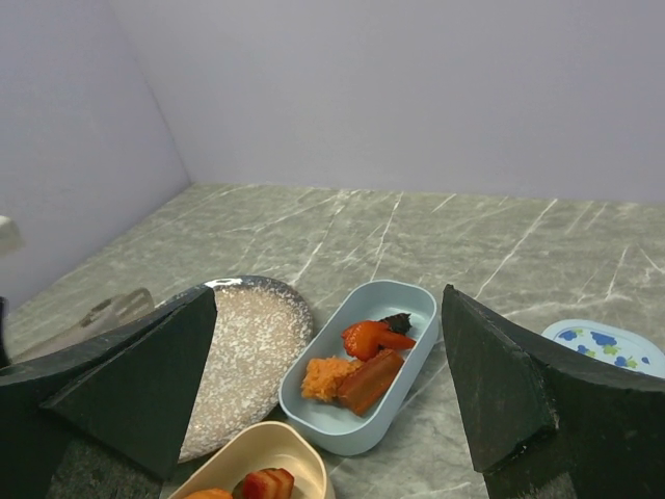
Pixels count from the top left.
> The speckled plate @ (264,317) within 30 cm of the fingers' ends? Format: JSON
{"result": false}
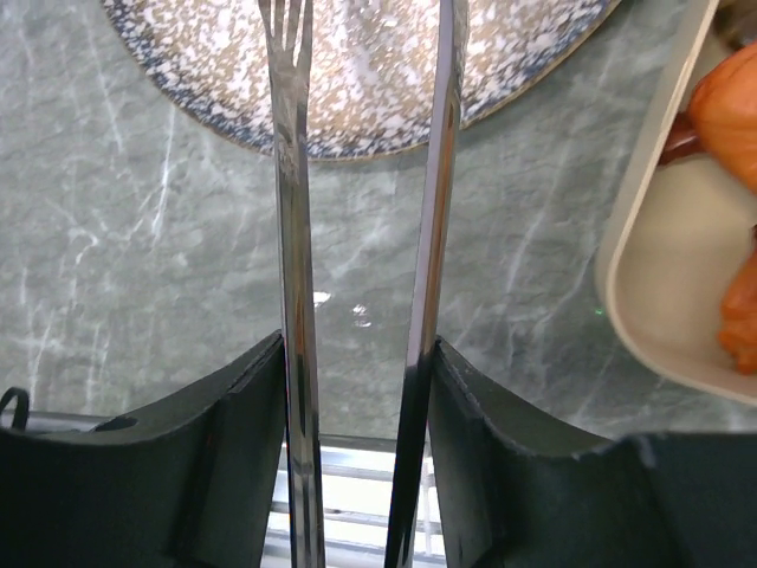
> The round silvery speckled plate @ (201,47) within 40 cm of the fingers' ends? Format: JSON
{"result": true}
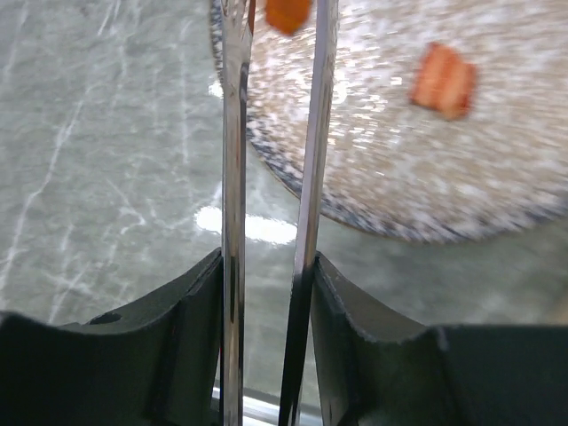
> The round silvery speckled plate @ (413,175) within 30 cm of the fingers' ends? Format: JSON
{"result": true}
